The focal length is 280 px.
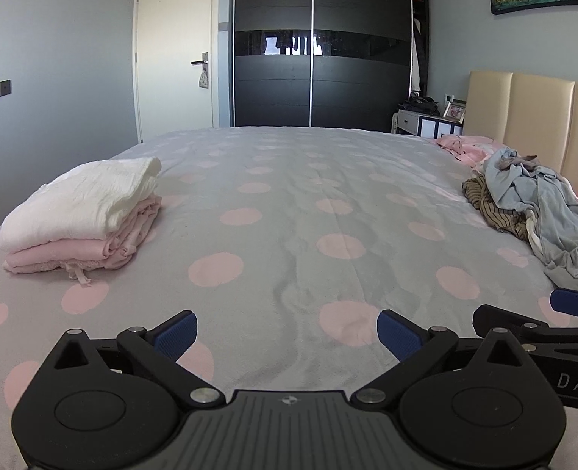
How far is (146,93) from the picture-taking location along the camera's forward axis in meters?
2.062

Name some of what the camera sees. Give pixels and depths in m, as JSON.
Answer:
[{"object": "bed", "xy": [287, 204], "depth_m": 0.513}, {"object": "wardrobe", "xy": [321, 60], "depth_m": 2.039}]

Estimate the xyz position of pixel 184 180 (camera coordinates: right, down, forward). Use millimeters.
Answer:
(-249, -131, 638)

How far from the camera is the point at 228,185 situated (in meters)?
0.602

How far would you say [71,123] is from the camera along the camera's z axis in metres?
1.380

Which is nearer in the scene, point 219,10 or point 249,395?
point 249,395

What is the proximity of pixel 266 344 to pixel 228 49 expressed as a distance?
2421 millimetres

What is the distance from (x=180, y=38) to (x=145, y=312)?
8.181ft

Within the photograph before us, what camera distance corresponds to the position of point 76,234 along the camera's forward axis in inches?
11.36

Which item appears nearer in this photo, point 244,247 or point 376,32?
point 244,247

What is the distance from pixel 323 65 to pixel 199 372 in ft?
7.963

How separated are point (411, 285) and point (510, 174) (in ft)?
1.347

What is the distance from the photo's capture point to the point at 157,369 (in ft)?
0.218

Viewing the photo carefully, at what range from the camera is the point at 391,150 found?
1006mm

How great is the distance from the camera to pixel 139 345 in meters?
0.077

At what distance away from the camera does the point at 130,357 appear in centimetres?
7.2

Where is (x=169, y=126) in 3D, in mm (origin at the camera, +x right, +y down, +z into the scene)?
(-1054, -966, 2237)

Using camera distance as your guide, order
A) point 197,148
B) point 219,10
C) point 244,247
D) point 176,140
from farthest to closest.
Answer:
point 219,10, point 176,140, point 197,148, point 244,247
